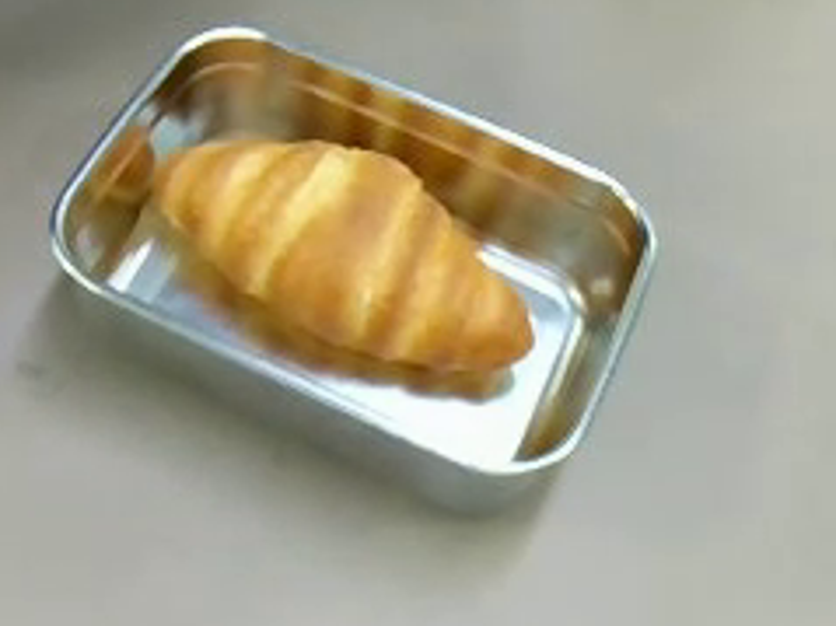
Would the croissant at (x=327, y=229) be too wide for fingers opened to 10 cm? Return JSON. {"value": false}
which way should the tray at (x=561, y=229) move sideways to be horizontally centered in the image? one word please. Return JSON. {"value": "left"}
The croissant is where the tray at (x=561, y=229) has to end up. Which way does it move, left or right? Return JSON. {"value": "left"}
